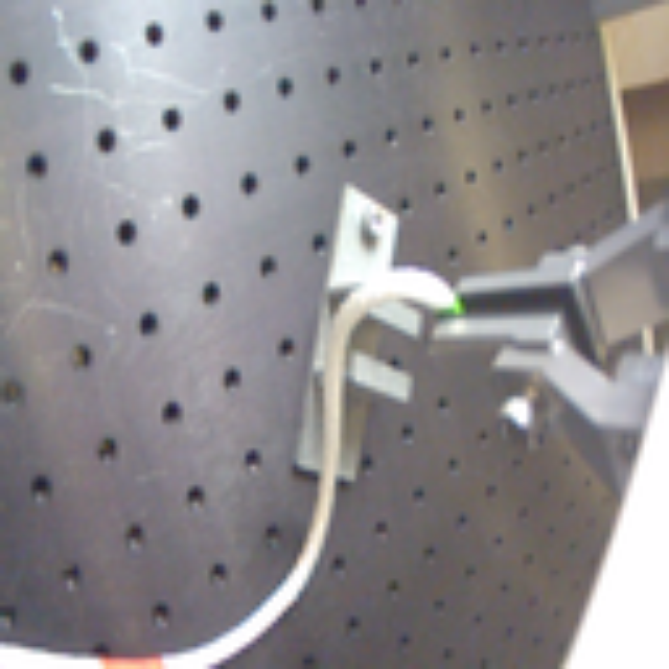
Q: Work out how far point (x=436, y=603) is from the camera's viewpoint.
A: The camera is separated from point (x=436, y=603) by 26.5 cm.
Q: Work out how far point (x=425, y=148) is from the camera's viewpoint.
A: The camera is separated from point (x=425, y=148) by 25.1 cm.
Q: Work out how far point (x=603, y=138) is from the camera's viewpoint.
A: The camera is separated from point (x=603, y=138) by 36.2 cm.
Q: Work out how far point (x=295, y=70) is from the camera's viewpoint.
A: The camera is separated from point (x=295, y=70) by 20.8 cm.
Q: Work out how far point (x=237, y=274) is from the camera's viewpoint.
A: The camera is separated from point (x=237, y=274) by 19.5 cm.
Q: Work out how far point (x=138, y=446) is from the camera's viewpoint.
A: The camera is separated from point (x=138, y=446) by 17.4 cm.
